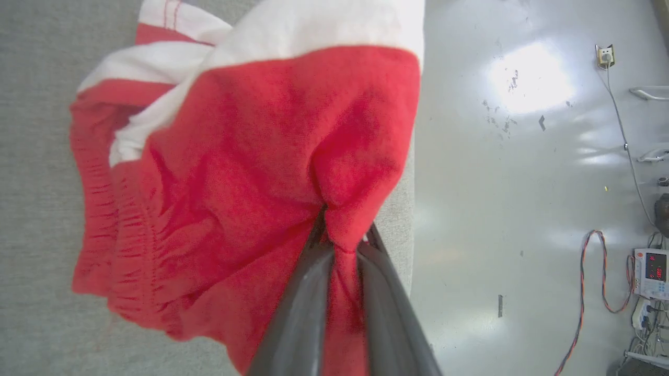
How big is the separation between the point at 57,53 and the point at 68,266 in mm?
99

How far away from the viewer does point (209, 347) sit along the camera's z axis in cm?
14.4

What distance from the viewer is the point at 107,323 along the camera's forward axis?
121 millimetres

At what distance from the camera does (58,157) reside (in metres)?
0.11

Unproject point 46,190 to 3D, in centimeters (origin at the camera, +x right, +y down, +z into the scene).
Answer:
(-13.0, 0.2, 11.1)

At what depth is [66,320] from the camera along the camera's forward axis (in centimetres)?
11.4

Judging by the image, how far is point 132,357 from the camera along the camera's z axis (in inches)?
4.94

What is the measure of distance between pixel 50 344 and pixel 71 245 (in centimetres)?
4.7

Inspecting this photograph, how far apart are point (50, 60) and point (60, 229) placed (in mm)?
78

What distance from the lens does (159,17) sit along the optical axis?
12.5 centimetres

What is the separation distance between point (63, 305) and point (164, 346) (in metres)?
0.05

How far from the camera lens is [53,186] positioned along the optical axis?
0.367 feet

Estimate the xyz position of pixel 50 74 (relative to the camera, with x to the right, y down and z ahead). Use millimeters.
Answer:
(-130, -51, 111)

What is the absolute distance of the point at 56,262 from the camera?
113mm

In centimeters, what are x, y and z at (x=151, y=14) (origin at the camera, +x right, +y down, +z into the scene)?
(-9.2, -8.7, 12.5)

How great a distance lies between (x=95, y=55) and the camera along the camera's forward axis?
0.392 ft
